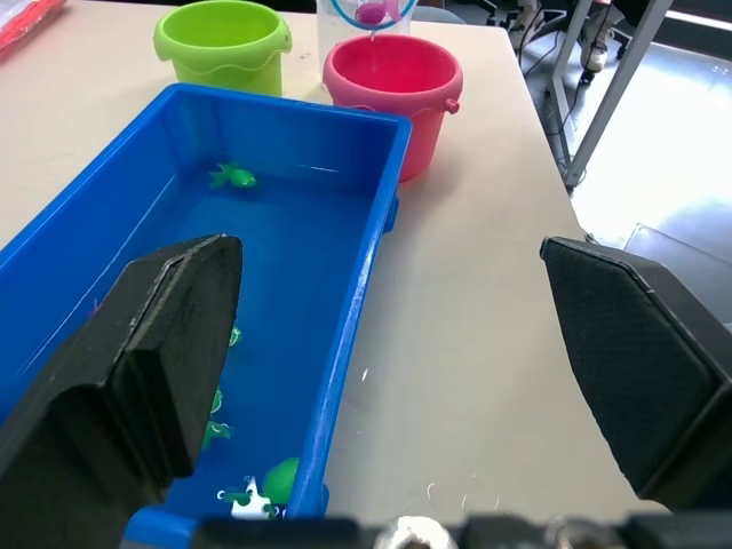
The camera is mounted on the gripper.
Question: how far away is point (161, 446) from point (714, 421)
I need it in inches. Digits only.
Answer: 3.0

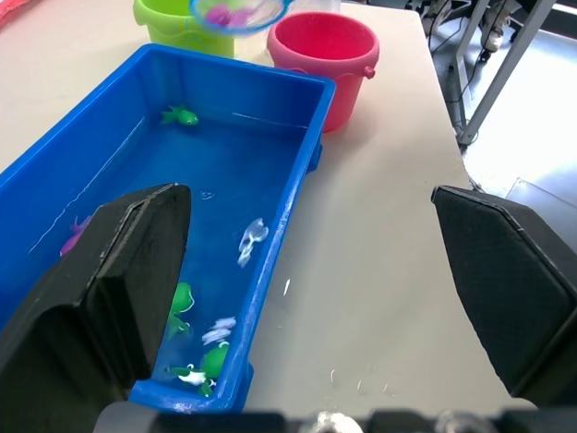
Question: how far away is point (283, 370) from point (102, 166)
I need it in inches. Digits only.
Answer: 9.2

